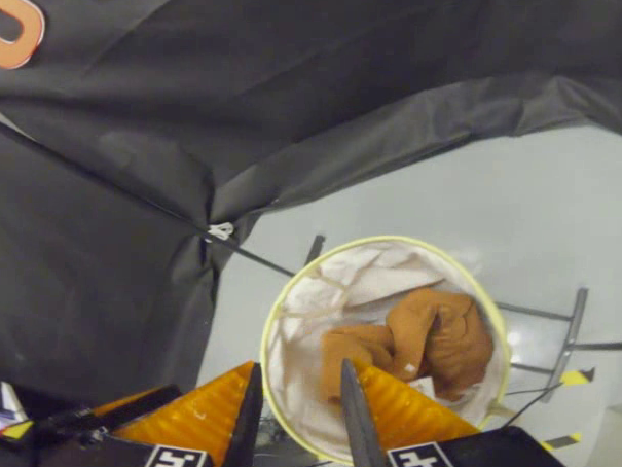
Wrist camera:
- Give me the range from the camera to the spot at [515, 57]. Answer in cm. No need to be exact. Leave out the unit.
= 64
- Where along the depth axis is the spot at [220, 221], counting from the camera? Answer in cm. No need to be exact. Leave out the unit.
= 125
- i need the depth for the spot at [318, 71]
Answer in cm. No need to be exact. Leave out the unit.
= 72
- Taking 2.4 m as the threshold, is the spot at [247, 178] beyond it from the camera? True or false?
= False
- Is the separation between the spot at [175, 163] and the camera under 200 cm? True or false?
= True
